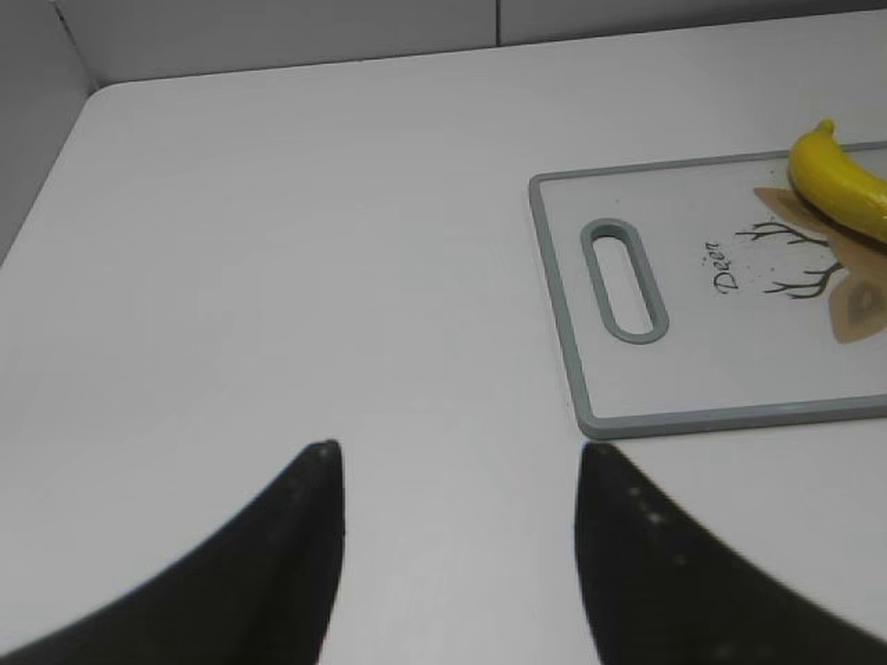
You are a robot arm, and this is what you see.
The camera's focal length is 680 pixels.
For alignment with the glossy yellow plastic banana, the direction of travel is right.
Looking down the gripper's axis, the fingertips are behind the glossy yellow plastic banana by 13.4 inches.
